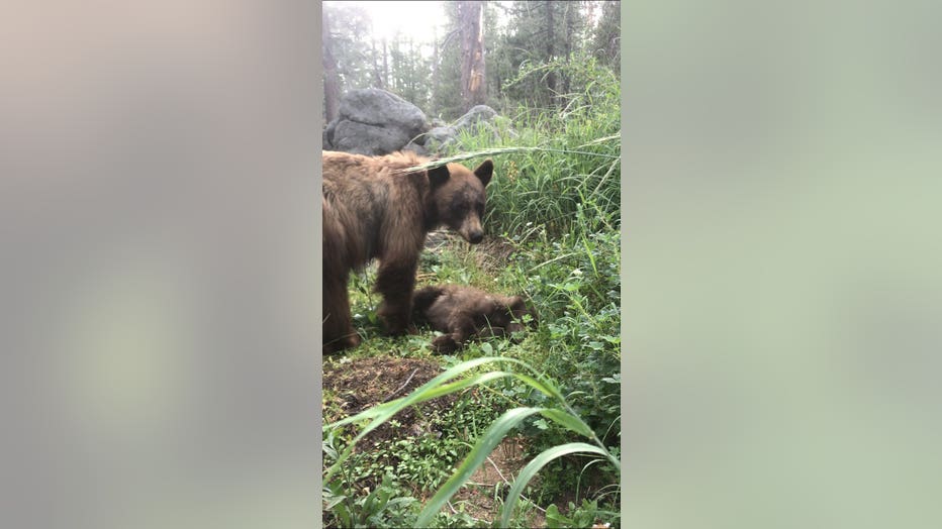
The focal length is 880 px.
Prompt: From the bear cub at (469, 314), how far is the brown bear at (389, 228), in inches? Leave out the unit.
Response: 19.9

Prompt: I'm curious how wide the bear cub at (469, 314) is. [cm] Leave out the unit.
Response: 21.2

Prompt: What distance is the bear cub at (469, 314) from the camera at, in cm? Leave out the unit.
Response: 347.5

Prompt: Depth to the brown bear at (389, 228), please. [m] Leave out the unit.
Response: 3.639

